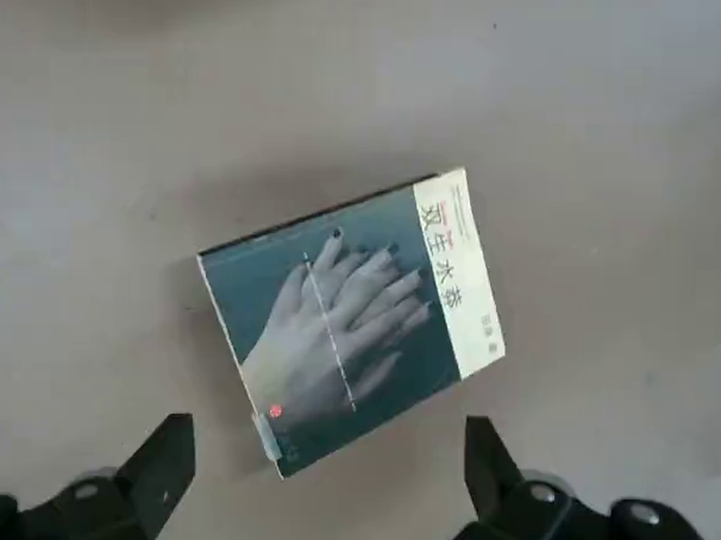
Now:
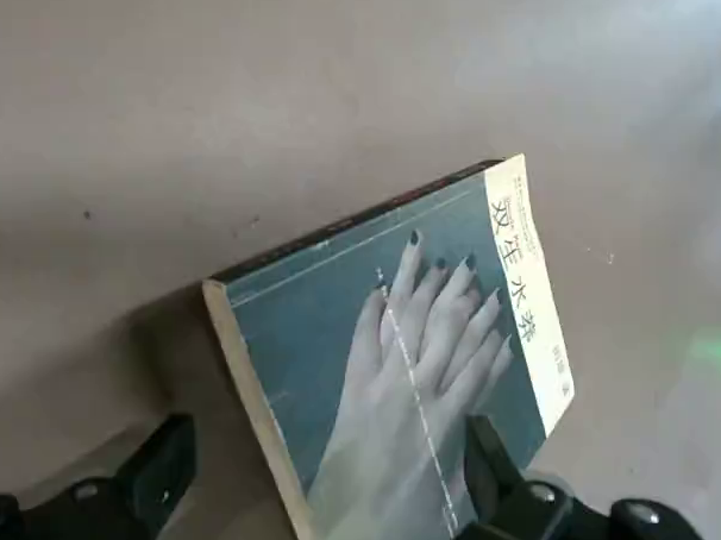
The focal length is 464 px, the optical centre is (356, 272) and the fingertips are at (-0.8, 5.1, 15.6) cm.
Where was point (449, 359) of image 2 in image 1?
[361, 310]
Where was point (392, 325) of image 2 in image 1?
[312, 284]
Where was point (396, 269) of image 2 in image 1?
[319, 252]
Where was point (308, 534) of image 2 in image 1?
[247, 389]
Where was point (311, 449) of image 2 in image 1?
[246, 343]
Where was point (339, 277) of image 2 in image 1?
[274, 255]
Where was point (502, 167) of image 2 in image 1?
[435, 180]
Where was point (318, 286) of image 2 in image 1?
[259, 259]
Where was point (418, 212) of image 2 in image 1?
[342, 216]
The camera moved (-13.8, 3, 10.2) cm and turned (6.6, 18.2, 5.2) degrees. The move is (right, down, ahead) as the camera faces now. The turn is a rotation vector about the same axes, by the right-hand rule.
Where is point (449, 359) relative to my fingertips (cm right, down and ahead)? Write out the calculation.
Same point in image 1: (361, 310)
Lens distortion: small
Without the rotation = (361, 310) rotated by (-6.6, -18.2, -5.2) degrees = (214, 374)
Disparity in x = 214 − 449 = -235 px
Pixels from centre = 214 − 356 = -142 px
Depth = (focal length × move right − pixels from centre × move ahead) / disparity = (464 × (-13.8) − (-142) × 10.2) / (-235) = (-6403.2 − (-1448.4)) / (-235) = -4954.8 / (-235) = 21.1 cm
Right of the camera = (x − centre x) × depth / focal length = (449 − 356) × 21.1 / 464 = 4.2 cm
Down from the camera = (y − centre y) × depth / focal length = (359 − 272) × 21.1 / 464 = 4.0 cm
From the fingertips = (right, down, depth) − fingertips = (4.2, 4.0, 21.1) − (-0.8, 5.1, 15.6) = (5.0, -1.1, 5.5) cm
Between the fingers? no
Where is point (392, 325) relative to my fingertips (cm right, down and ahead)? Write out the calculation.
Same point in image 1: (312, 284)
Lens distortion: small
Without the rotation = (312, 284) rotated by (-6.6, -18.2, -5.2) degrees = (156, 353)
Disparity in x = 156 − 392 = -236 px
Pixels from centre = 156 − 356 = -200 px
Depth = (focal length × move right − pixels from centre × move ahead) / disparity = (464 × (-13.8) − (-200) × 10.2) / (-236) = (-6403.2 − (-2040)) / (-236) = -4363.2 / (-236) = 18.5 cm
Right of the camera = (x − centre x) × depth / focal length = (392 − 356) × 18.5 / 464 = 1.4 cm
Down from the camera = (y − centre y) × depth / focal length = (325 − 272) × 18.5 / 464 = 2.1 cm
From the fingertips = (right, down, depth) − fingertips = (1.4, 2.1, 18.5) − (-0.8, 5.1, 15.6) = (2.2, -3.0, 2.9) cm
Between the fingers? no
